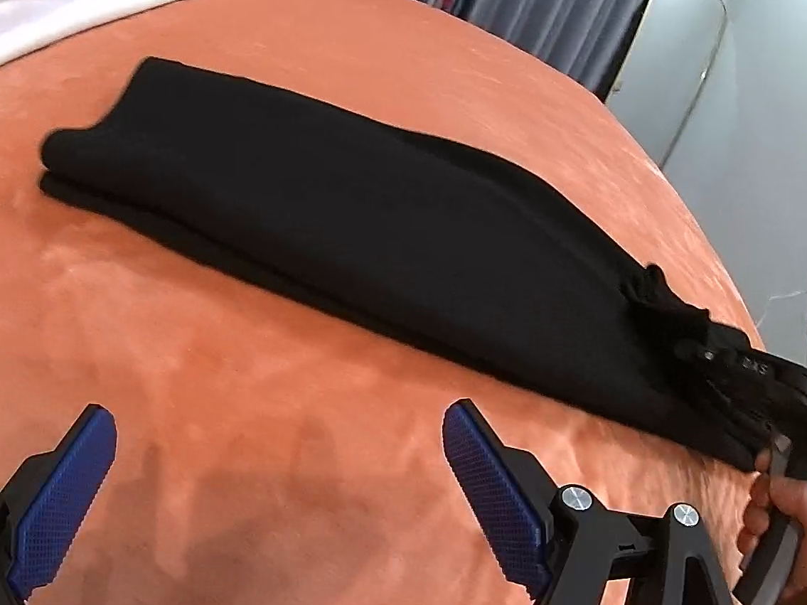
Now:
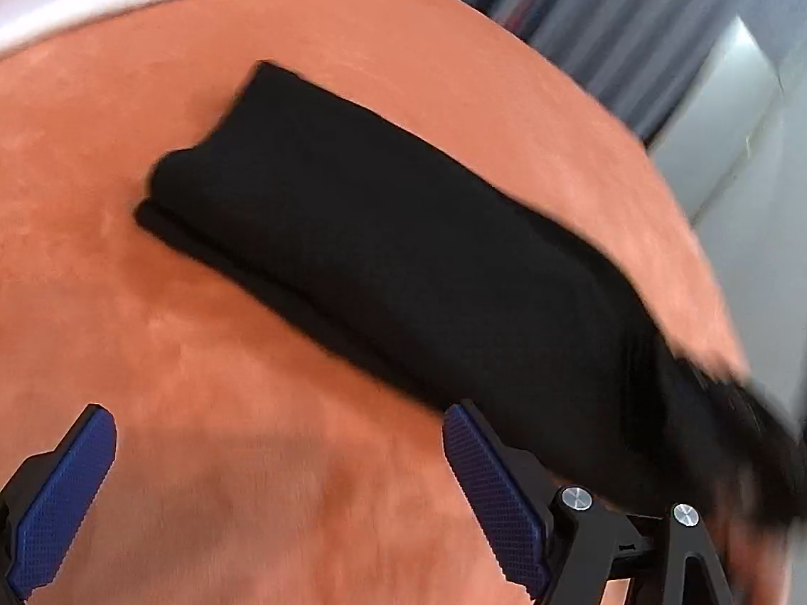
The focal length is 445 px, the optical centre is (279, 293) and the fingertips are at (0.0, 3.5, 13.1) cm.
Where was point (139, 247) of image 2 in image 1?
[47, 209]
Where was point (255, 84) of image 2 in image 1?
[138, 74]
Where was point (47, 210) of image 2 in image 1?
out of view
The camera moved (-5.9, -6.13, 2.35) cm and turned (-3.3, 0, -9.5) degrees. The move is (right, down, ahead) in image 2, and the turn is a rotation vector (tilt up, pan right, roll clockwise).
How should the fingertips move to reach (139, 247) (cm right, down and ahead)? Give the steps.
Match in image 1: (47, 209)
Lens distortion: too large to triangulate
Depth by eye ≈ 19.3 cm
Right of the camera ≈ -6.3 cm
Down from the camera ≈ -2.1 cm
From the fingertips = (right, down, depth) - fingertips = (-6.3, -2.1, 19.3) - (0.0, 3.5, 13.1) = (-6.3, -5.6, 6.2) cm
Would the fingertips close on that exact spot? no
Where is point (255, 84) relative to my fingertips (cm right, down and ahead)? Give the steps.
Match in image 1: (138, 74)
Lens distortion: too large to triangulate
Depth by eye ≈ 25.3 cm
Right of the camera ≈ -1.5 cm
Down from the camera ≈ -12.9 cm
From the fingertips = (right, down, depth) - fingertips = (-1.5, -12.9, 25.3) - (0.0, 3.5, 13.1) = (-1.5, -16.4, 12.2) cm
Would the fingertips close on that exact spot? no
